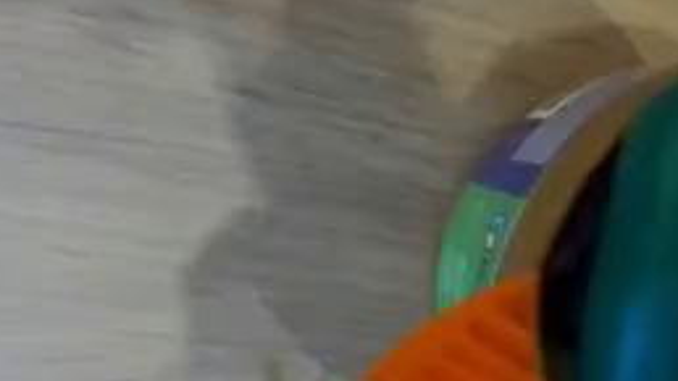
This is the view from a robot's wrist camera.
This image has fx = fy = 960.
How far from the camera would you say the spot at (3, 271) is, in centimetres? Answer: 27.5 centimetres
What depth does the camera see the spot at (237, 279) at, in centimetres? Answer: 28.8 centimetres
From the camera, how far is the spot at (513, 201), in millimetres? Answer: 229 millimetres
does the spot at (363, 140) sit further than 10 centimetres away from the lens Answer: Yes
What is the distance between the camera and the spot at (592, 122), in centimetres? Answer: 21.8 centimetres
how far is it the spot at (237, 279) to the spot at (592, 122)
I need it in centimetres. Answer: 12.0 centimetres
